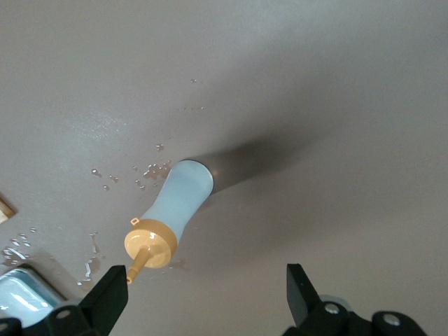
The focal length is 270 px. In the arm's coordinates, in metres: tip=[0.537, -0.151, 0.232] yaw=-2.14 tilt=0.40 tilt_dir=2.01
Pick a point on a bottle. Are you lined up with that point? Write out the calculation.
Bottle: pixel (175, 203)
Spot straight below the gripper: (253, 137)
Error right in the picture ≈ -0.080 m
Error up in the picture ≈ -0.053 m
Picture right, in the arm's axes = (cos(yaw), sin(yaw)) = (cos(-2.14), sin(-2.14)) = (-0.539, -0.842)
Picture up, in the arm's axes = (-sin(yaw), cos(yaw)) = (0.842, -0.539)
Move = error right × picture right + error up × picture up = -0.080 × (-0.539, -0.842) + (-0.053) × (0.842, -0.539) = (-0.002, 0.096) m
Goal = tip + move = (0.537, -0.151) + (-0.002, 0.096) = (0.535, -0.055) m
Distance to move = √((-0.002)² + 0.096²) = 0.096 m
Lined up (within 0.02 m)? 0.096 ≥ 0.02, so no
